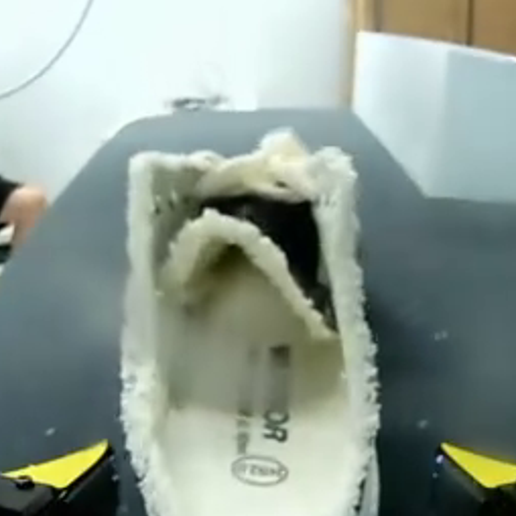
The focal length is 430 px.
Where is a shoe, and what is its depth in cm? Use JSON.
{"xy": [248, 370], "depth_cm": 16.6}
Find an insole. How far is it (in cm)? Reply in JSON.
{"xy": [259, 441], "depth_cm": 13.9}
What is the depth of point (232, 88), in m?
1.378
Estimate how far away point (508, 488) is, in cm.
7.0
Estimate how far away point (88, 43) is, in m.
1.236
